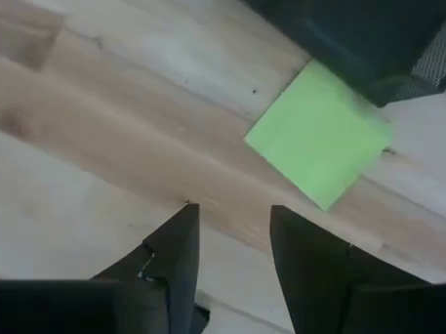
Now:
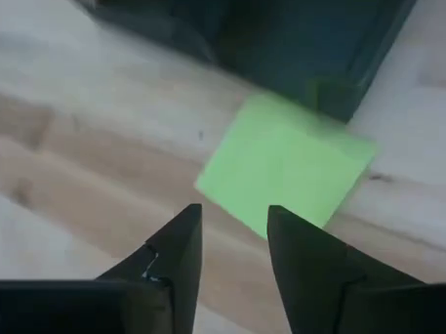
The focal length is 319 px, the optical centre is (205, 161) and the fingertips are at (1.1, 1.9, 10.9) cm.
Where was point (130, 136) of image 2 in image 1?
[172, 77]
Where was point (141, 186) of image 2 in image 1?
[183, 131]
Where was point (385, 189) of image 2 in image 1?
[392, 161]
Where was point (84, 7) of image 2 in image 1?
out of view
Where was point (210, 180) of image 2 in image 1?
[259, 136]
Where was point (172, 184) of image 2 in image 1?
[217, 133]
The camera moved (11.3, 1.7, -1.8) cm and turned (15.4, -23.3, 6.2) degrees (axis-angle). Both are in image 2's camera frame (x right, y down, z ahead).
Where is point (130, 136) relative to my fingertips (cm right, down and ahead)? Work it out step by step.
Match in image 1: (172, 77)
Lens distortion: small
Corrected for the turn = (172, 77) rotated by (-15.4, 23.3, -6.2) degrees = (300, 161)
Shift in x = 300 - 130 = 170 px
Pixels from centre = 300 - 205 = 95 px
Depth = (focal length × move right - pixels from centre × move ahead) / shift = (319 × 11.3 - 95 × (-1.8)) / 170 = (3604.7 - (-171)) / 170 = 3775.7 / 170 = 22.2 cm
Right of the camera = (x - centre x) × depth / focal length = (130 - 205) × 22.2 / 319 = -5.2 cm
Down from the camera = (y - centre y) × depth / focal length = (136 - 161) × 22.2 / 319 = -1.7 cm
From the fingertips = (right, down, depth) - fingertips = (-5.2, -1.7, 22.2) - (1.1, 1.9, 10.9) = (-6.3, -3.6, 11.3) cm
Between the fingers? no
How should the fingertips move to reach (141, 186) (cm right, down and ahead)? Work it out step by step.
Match in image 1: (183, 131)
Lens distortion: small
Corrected for the turn = (183, 131) rotated by (-15.4, 23.3, -6.2) degrees = (320, 214)
Shift in x = 320 - 141 = 179 px
Pixels from centre = 320 - 205 = 115 px
Depth = (focal length × move right - pixels from centre × move ahead) / shift = (319 × 11.3 - 115 × (-1.8)) / 179 = (3604.7 - (-207)) / 179 = 3811.7 / 179 = 21.3 cm
Right of the camera = (x - centre x) × depth / focal length = (141 - 205) × 21.3 / 319 = -4.3 cm
Down from the camera = (y - centre y) × depth / focal length = (186 - 161) × 21.3 / 319 = 1.7 cm
From the fingertips = (right, down, depth) - fingertips = (-4.3, 1.7, 21.3) - (1.1, 1.9, 10.9) = (-5.4, -0.2, 10.4) cm
Between the fingers? no
